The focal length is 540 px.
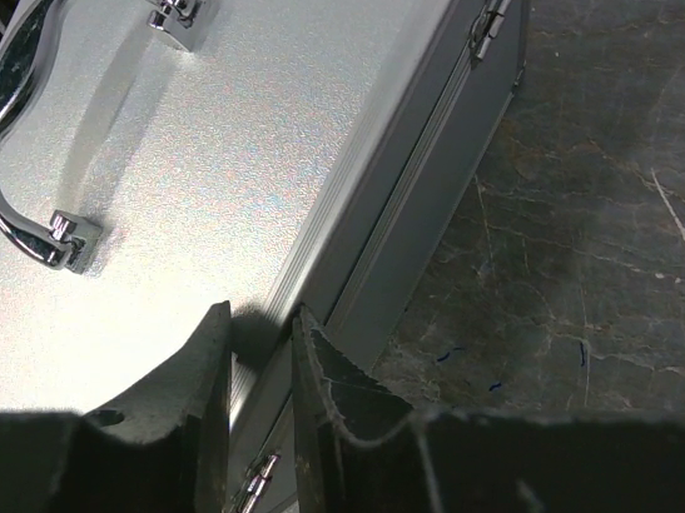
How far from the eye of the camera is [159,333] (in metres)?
0.150

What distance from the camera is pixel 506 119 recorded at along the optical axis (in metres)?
0.299

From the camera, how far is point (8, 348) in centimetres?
16.5

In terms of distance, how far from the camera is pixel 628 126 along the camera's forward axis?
284 millimetres

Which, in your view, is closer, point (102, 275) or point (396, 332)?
point (102, 275)

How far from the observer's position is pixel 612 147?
284mm

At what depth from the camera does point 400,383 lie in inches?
11.55

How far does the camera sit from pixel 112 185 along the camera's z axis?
16.0 centimetres

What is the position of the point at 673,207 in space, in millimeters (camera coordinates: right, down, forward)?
(152, -23, 274)

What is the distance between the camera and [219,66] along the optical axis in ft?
0.507

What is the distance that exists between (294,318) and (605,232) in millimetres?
204

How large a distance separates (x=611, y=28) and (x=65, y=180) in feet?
0.895

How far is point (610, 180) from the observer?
0.282m

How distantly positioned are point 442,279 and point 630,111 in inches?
4.77

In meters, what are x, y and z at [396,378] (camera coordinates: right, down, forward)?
(0.027, 0.065, 0.294)

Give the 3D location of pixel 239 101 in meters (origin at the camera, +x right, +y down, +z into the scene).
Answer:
(-0.029, -0.044, 0.151)

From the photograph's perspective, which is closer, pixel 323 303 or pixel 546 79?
pixel 323 303

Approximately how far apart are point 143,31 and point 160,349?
0.099 m

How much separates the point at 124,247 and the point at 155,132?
0.119 ft

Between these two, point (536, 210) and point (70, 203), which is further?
point (536, 210)
